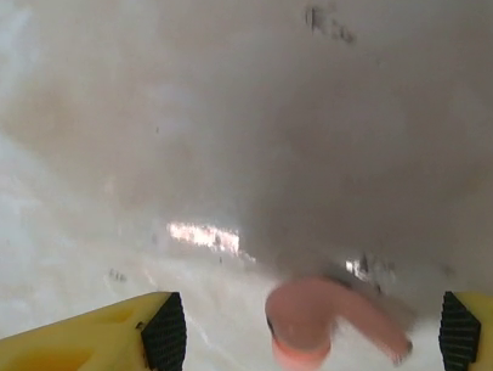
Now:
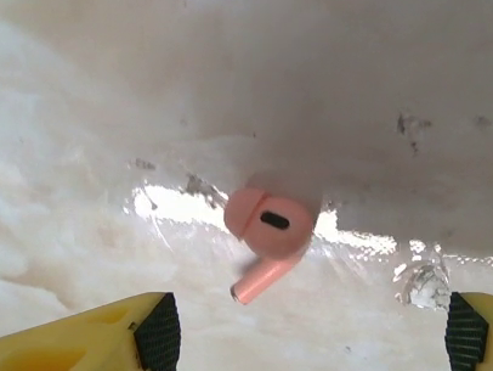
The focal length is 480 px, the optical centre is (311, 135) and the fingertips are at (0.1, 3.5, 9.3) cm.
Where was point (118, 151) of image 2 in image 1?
[94, 260]
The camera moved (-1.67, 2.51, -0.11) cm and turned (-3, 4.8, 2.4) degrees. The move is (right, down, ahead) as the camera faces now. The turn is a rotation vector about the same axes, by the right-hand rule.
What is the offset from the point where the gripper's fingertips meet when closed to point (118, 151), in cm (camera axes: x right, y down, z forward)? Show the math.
Same point in image 1: (94, 260)
Lens distortion: small
With the camera's turn undone = (94, 260) rotated by (3, -4.8, -2.4) degrees = (52, 248)
Disparity in y = 248 - 151 = 97 px
Pixels from centre = 248 - 135 = 113 px
Depth = (focal length × move down - pixels from centre × move ahead) / disparity = (480 × 2.51 - 113 × (-0.11)) / 97 = (1204.8 - (-12.43)) / 97 = 1217.23 / 97 = 12.5 cm
Right of the camera = (x - centre x) × depth / focal length = (118 - 311) × 12.5 / 480 = -5.0 cm
Down from the camera = (y - centre y) × depth / focal length = (151 - 135) × 12.5 / 480 = 0.4 cm
From the fingertips = (right, down, depth) - fingertips = (-5.0, 0.4, 12.5) - (0.1, 3.5, 9.3) = (-5.1, -3.1, 3.2) cm
If I closed now, would that point be between the fingertips? no
